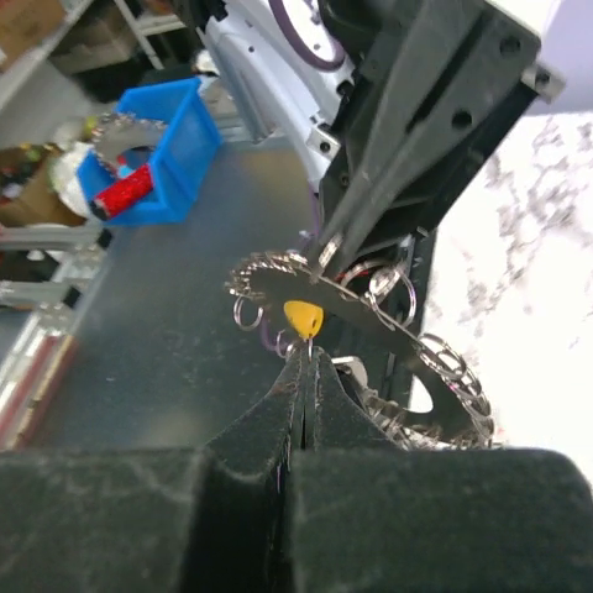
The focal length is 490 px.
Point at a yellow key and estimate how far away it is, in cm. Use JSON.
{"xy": [305, 315], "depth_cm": 18.5}
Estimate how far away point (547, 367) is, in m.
0.49
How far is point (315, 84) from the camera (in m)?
0.37
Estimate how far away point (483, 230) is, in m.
0.61
